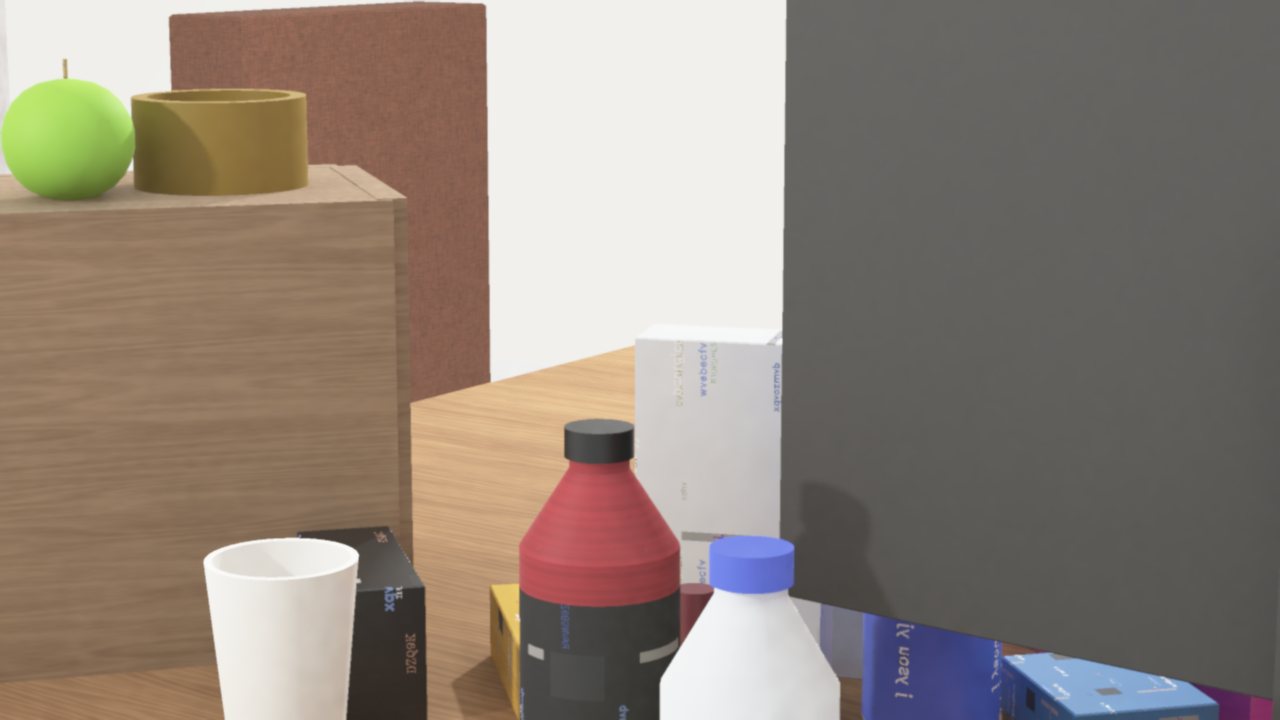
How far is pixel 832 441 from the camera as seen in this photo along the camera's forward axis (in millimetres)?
1068

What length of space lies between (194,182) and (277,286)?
76 mm

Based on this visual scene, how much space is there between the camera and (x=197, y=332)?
1216mm

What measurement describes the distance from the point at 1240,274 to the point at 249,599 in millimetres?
433

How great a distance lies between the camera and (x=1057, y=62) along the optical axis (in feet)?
3.188

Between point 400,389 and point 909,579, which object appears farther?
point 400,389

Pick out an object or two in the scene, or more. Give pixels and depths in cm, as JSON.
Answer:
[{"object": "bottle", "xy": [597, 588], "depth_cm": 99.9}]

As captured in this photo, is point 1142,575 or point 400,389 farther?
point 400,389

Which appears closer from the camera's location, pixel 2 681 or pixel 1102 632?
pixel 1102 632

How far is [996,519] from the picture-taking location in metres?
1.022

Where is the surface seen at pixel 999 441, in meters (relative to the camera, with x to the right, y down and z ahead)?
(0.151, 0.034, 1.015)

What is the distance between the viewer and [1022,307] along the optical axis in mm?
999

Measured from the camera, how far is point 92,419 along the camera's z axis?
1209 mm

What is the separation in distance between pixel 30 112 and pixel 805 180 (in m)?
0.404

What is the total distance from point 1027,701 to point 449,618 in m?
0.344

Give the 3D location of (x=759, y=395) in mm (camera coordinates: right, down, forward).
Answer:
(57, 17, 1148)

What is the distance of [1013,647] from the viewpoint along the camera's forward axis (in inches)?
50.39

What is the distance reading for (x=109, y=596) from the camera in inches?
48.33
